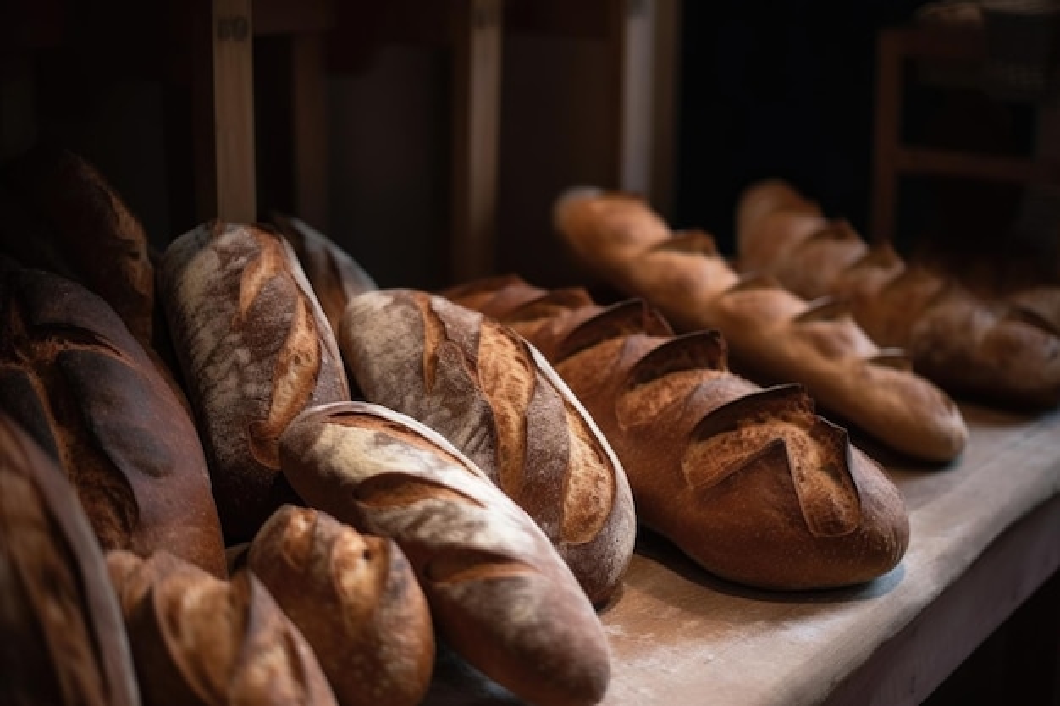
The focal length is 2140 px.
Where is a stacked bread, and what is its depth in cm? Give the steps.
Position in the image: (713, 442)
Edge pixels: (486, 280), (886, 571)
Apparent span = sqrt((886 - 486)^2 + (571 - 280)^2) = 495 px
Physical span: about 29.0 cm
Distance from the camera = focal length * physical span / apparent span = 2140 * 29.0 / 495 = 125.4 cm
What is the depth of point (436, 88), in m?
1.788
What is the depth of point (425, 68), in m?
1.773
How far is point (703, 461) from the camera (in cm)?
125.3
